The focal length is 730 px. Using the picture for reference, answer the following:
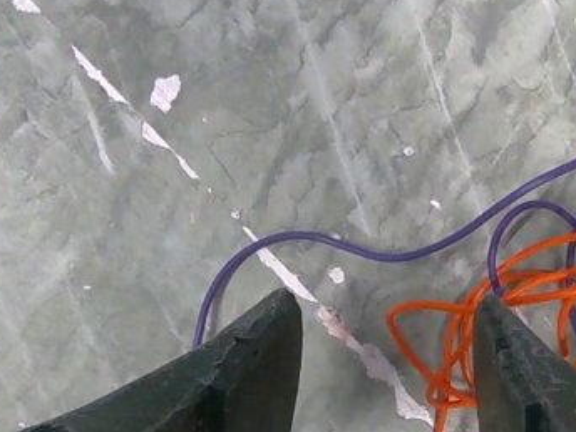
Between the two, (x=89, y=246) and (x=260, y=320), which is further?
(x=89, y=246)

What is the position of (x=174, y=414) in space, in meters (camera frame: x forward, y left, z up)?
(0.087, 0.013, -0.023)

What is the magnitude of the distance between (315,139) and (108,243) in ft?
0.181

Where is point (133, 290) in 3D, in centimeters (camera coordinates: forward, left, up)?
(18.1, 3.6, -1.8)

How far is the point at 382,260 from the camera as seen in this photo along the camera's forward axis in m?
0.174

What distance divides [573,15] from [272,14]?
0.255 feet

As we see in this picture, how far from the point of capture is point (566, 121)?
0.592 ft

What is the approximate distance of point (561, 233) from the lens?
0.594 feet

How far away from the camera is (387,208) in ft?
0.594

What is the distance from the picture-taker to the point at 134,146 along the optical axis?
0.593ft

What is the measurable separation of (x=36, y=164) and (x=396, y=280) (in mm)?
90

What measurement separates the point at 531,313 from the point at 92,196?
0.113 m

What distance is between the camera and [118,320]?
18.1 cm

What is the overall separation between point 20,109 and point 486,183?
11.3cm

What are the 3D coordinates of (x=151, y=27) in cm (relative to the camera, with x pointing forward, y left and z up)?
(18.0, 3.1, 4.5)

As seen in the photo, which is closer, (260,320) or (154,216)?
(260,320)

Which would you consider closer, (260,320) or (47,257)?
(260,320)

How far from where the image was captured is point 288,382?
6.04 inches

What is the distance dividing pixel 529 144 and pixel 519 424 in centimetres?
10.1

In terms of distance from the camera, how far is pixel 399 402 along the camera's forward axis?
0.596 feet

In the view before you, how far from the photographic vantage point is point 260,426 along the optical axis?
0.412ft
